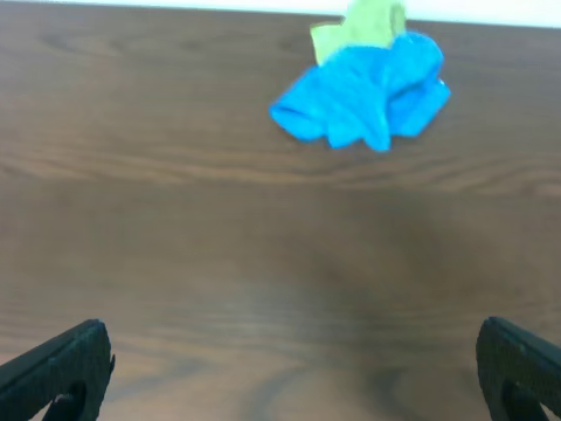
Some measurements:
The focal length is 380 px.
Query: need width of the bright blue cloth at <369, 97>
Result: It's about 4.9 inches across.
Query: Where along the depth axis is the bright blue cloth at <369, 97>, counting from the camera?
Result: Estimated at 16.1 inches.
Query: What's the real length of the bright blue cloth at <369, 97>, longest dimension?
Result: Around 7.4 inches long.
